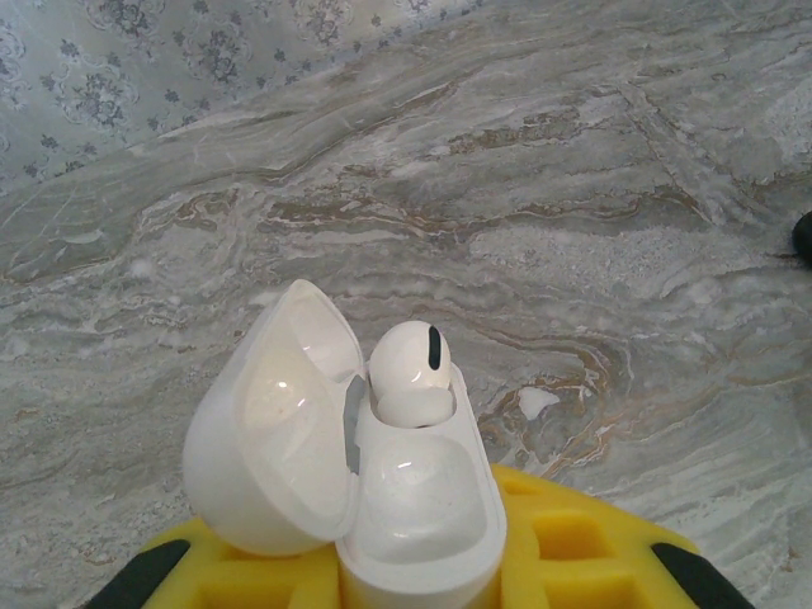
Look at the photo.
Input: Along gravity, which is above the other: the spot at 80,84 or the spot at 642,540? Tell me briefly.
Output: Of the spot at 80,84 and the spot at 642,540, the spot at 642,540 is higher.
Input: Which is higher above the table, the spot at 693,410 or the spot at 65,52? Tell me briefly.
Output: The one that's higher is the spot at 65,52.
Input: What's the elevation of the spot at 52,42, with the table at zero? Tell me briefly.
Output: The spot at 52,42 is 8.7 cm above the table.
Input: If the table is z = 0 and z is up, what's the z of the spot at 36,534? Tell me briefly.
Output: The spot at 36,534 is 0.0 cm above the table.
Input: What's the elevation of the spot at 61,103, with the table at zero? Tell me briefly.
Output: Measured up from the table, the spot at 61,103 is at 4.4 cm.
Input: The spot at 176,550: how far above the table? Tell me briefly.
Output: Measured up from the table, the spot at 176,550 is at 18.5 cm.
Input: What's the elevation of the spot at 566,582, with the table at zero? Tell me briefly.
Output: Relative to the table, the height of the spot at 566,582 is 18.6 cm.
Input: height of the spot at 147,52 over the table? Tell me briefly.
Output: Relative to the table, the height of the spot at 147,52 is 5.9 cm.
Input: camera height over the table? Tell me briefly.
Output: The lens's height over the table is 25.3 cm.
